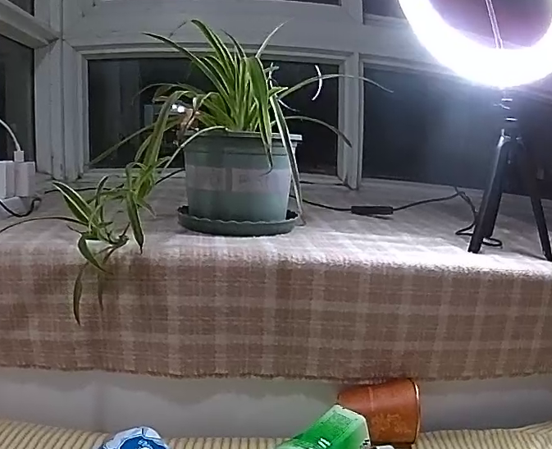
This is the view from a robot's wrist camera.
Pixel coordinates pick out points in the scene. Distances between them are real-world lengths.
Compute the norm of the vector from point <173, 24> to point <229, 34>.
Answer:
~135 millimeters
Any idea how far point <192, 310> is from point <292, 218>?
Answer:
~212 millimeters
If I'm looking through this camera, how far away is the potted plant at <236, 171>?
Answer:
~573 millimeters
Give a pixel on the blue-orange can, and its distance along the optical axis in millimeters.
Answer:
I don't see any blue-orange can in this image.
